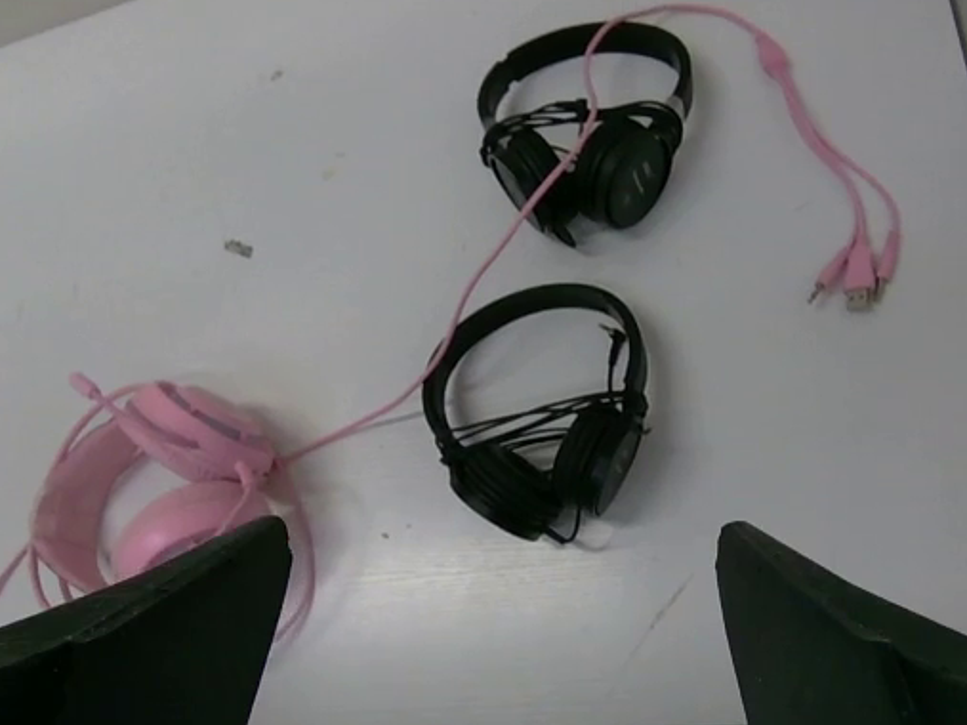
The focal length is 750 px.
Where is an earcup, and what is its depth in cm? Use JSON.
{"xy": [496, 481], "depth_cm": 45.2}
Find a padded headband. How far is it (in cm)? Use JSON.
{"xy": [636, 39], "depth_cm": 54.0}
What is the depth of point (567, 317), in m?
0.523
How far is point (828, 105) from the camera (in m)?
0.504
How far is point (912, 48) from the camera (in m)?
0.496
